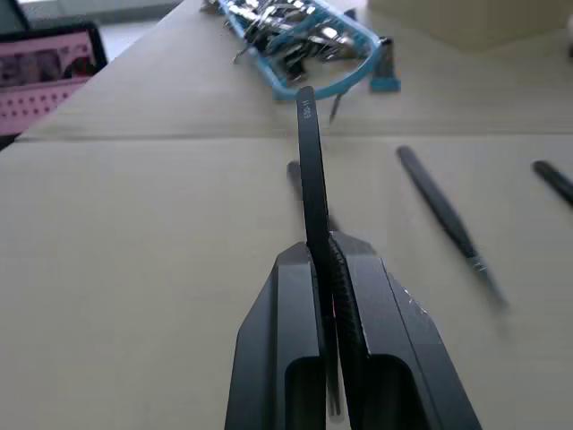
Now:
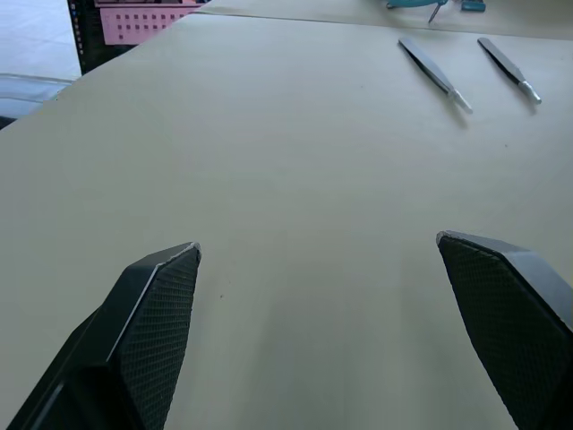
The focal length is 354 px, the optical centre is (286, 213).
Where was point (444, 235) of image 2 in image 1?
on the gripper
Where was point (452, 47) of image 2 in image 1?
[363, 175]
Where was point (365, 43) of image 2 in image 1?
[239, 182]
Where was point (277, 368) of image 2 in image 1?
out of view
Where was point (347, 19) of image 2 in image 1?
[221, 127]
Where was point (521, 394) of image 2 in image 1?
on the gripper
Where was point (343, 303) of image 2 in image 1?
out of view
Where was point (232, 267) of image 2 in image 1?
out of view
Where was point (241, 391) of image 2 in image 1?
out of view
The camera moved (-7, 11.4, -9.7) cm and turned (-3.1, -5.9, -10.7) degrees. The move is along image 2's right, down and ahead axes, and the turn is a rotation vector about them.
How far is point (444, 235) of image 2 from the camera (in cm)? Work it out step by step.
Match in image 1: it moves with the camera, so can't triangulate
Estimated depth ≈ 9.7 cm
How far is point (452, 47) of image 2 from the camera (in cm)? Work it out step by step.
Match in image 1: (363, 175)
Lens distortion: small
Without the rotation = (363, 175) rotated by (3.1, 5.9, 10.7) degrees = (410, 173)
Parallax in y = 173 − 47 = 126 px
Pixels from centre = 173 − 213 = -40 px
Depth = (focal length × move down − pixels from centre × move ahead) ÷ parallax = (354 × 11.4 − (-40) × (-9.7)) ÷ 126 = (4035.6 − 388) ÷ 126 = 3647.6 ÷ 126 = 28.9 cm
